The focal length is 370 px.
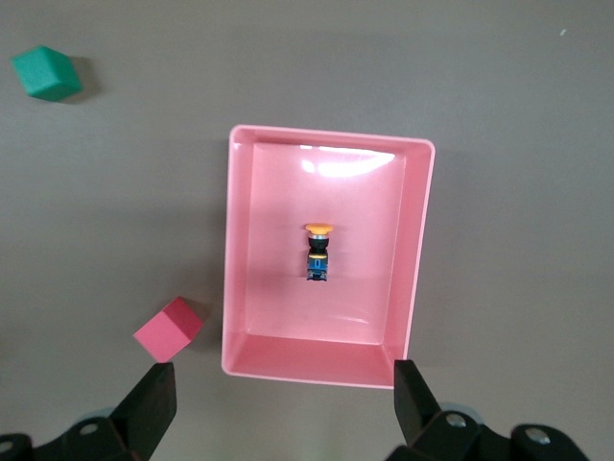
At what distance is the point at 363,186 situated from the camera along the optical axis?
21.10 inches

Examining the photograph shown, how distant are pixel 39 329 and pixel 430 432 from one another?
27.30 inches

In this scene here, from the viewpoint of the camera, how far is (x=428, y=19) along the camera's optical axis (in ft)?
1.621

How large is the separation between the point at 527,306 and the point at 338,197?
33.6 centimetres

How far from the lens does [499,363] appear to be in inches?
22.95

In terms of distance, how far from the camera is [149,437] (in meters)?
0.125

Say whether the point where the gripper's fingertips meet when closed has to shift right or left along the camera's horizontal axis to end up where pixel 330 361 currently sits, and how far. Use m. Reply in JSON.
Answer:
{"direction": "right", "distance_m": 0.041}

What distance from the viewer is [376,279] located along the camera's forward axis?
0.562 metres

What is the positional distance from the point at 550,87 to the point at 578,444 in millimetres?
566

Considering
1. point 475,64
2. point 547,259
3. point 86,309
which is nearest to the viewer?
point 475,64

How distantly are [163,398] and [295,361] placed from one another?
0.408 metres

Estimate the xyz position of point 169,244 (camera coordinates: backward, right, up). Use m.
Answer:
(-0.565, -0.213, -0.019)

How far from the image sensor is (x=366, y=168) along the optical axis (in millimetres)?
531

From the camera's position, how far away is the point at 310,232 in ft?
1.723

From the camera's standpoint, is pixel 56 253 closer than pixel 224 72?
No

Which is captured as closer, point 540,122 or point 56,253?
point 540,122

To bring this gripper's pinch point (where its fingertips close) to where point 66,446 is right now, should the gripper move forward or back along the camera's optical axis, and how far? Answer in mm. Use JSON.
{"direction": "back", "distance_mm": 67}

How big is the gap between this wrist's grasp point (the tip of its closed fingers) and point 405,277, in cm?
36.0

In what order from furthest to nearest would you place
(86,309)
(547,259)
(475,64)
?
(86,309), (547,259), (475,64)

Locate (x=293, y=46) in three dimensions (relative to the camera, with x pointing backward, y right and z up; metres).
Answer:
(-0.506, -0.022, 0.254)

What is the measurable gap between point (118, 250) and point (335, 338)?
363mm

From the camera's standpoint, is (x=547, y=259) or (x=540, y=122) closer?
(x=540, y=122)

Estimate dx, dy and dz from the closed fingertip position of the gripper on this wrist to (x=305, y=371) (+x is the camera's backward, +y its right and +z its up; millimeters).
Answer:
(-342, 6, -130)

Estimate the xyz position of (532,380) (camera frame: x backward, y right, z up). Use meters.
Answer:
(-0.587, 0.357, -0.237)

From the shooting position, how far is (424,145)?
43.9 centimetres

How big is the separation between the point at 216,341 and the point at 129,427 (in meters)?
0.501

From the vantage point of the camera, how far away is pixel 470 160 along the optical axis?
1.728 feet
